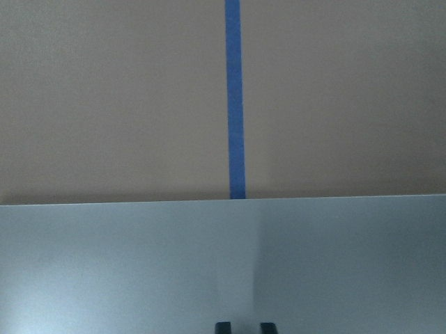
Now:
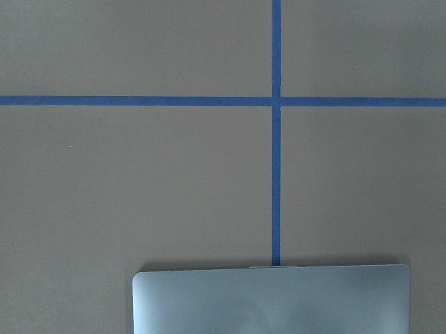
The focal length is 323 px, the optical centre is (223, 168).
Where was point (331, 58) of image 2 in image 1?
out of view
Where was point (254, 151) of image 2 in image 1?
[199, 11]
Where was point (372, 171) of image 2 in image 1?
[399, 41]
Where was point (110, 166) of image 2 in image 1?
out of view
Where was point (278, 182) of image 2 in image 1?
[240, 61]
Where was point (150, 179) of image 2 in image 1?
[26, 58]
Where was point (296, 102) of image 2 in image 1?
out of view
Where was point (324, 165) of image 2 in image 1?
[317, 33]
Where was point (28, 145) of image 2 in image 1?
out of view
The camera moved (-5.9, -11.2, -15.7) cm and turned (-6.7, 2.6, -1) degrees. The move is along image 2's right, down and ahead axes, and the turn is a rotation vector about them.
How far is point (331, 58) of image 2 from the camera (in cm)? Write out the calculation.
In image 1: out of view, so can't triangulate
Depth ≈ 35.8 cm
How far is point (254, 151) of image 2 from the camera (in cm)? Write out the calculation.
In image 1: (199, 11)
Lens distortion: small
With the camera's turn undone = (199, 11) rotated by (6.7, -2.6, 1) degrees = (185, -40)
Shift in y = -40 - 151 = -191 px
Pixels from centre = -40 - 168 = -208 px
Depth = (focal length · move down - pixels from centre · move ahead) / shift = (323 · (-11.2) - (-208) · (-15.7)) / (-191) = (-3617.6 - 3265.6) / (-191) = -6883.2 / (-191) = 36.0 cm
